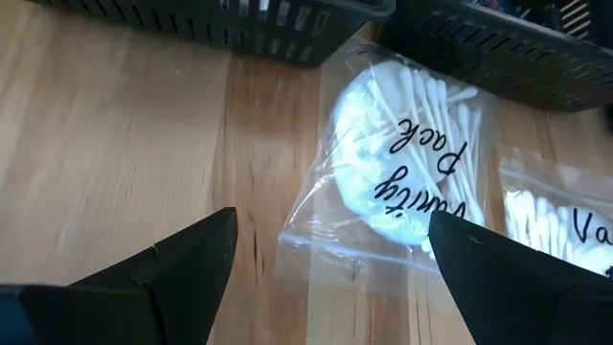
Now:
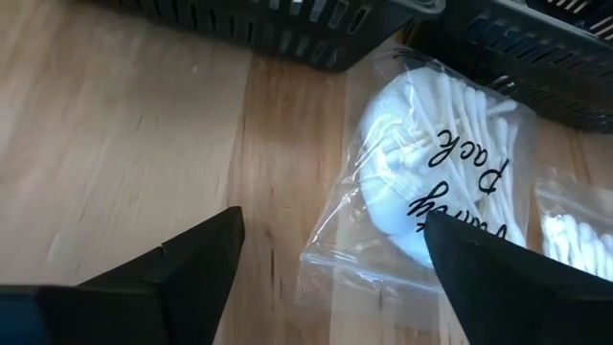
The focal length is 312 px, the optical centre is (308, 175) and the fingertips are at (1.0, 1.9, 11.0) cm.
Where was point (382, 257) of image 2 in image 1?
[354, 235]
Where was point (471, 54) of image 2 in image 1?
[433, 46]
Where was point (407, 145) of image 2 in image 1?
[371, 134]
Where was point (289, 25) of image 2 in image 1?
[260, 29]
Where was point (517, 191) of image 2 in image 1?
[479, 171]
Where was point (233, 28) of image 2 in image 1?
[210, 34]
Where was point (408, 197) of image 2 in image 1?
[374, 181]
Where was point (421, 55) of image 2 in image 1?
[385, 50]
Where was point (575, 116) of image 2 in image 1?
[539, 97]
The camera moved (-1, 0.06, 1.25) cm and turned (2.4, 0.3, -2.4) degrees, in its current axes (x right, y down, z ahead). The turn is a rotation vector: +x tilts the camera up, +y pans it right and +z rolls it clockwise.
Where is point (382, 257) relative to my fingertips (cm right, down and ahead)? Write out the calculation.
Match in image 1: (354, 235)
Lens distortion: small
Without the rotation = (354, 235) rotated by (-2.4, -0.3, 2.4) degrees = (350, 250)
Shift in x = 350 - 382 = -32 px
Pixels from centre = 350 - 308 = 42 px
Depth = (focal length × move right - pixels from centre × move ahead) / shift = (312 × (-1) - 42 × 1.25) / (-32) = (-312 - 52.5) / (-32) = -364.5 / (-32) = 11.4 cm
Right of the camera = (x - centre x) × depth / focal length = (382 - 308) × 11.4 / 312 = 2.7 cm
Down from the camera = (y - centre y) × depth / focal length = (257 - 175) × 11.4 / 312 = 3.0 cm
Offset = (right, down, depth) - fingertips = (2.7, 3.0, 11.4) - (1.0, 1.9, 11.0) = (1.7, 1.1, 0.4) cm
Between the fingers? maybe
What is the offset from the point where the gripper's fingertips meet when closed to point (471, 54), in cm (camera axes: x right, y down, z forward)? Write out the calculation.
Match in image 1: (433, 46)
Lens distortion: small
Without the rotation = (433, 46) rotated by (-2.4, -0.3, 2.4) degrees = (434, 66)
Shift in x = 434 - 471 = -37 px
Pixels from centre = 434 - 308 = 126 px
Depth = (focal length × move right - pixels from centre × move ahead) / shift = (312 × (-1) - 126 × 1.25) / (-37) = (-312 - 157.5) / (-37) = -469.5 / (-37) = 12.7 cm
Right of the camera = (x - centre x) × depth / focal length = (471 - 308) × 12.7 / 312 = 6.6 cm
Down from the camera = (y - centre y) × depth / focal length = (54 - 175) × 12.7 / 312 = -4.9 cm
Offset = (right, down, depth) - fingertips = (6.6, -4.9, 12.7) - (1.0, 1.9, 11.0) = (5.6, -6.8, 1.7) cm
Between the fingers? no
